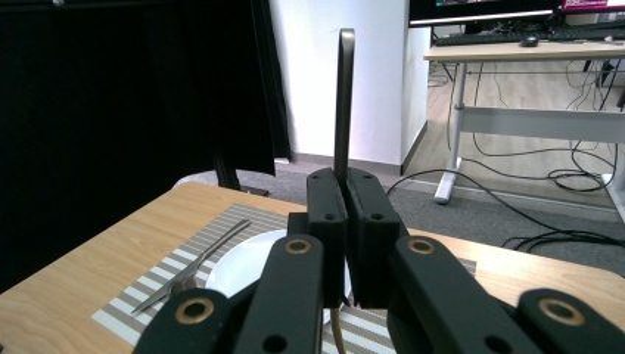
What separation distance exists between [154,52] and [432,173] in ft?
5.12

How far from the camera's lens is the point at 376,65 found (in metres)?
1.67

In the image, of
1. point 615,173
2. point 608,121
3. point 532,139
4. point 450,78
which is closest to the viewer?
point 608,121

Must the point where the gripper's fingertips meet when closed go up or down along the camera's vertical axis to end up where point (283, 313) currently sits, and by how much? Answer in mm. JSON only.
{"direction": "down", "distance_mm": 16}

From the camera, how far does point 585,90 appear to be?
2887 millimetres

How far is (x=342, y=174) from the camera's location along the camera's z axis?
108mm

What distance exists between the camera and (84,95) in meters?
1.16

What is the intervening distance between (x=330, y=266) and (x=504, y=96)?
11.303 ft

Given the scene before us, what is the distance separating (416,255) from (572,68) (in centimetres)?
468.1

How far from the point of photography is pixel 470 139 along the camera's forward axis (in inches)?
87.55

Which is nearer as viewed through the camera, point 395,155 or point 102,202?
point 102,202

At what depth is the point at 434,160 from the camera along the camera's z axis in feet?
6.58

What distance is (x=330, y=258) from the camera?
80 millimetres

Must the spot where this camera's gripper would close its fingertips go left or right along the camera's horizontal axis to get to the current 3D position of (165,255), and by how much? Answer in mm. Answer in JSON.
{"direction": "left", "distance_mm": 251}

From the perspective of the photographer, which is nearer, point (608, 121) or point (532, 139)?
point (608, 121)

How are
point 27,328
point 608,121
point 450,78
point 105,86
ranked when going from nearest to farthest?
point 27,328 < point 105,86 < point 608,121 < point 450,78

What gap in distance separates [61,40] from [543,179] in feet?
7.28

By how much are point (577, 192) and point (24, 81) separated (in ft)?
7.56

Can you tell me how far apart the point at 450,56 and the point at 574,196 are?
94.7cm

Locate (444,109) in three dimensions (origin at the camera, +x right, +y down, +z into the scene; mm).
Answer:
(1160, -583, 2799)

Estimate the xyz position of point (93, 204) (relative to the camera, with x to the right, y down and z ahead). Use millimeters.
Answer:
(-840, 107, 1224)

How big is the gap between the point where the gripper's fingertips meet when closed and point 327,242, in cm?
3.5

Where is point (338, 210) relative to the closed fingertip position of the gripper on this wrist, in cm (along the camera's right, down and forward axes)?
(-0.2, 0.2, -2.9)

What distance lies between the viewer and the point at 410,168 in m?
1.94

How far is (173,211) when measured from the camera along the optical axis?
2.135 feet

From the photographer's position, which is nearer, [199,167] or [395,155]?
[199,167]

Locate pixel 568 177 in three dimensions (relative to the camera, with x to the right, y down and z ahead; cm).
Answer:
(135.4, 0.7, 167.8)
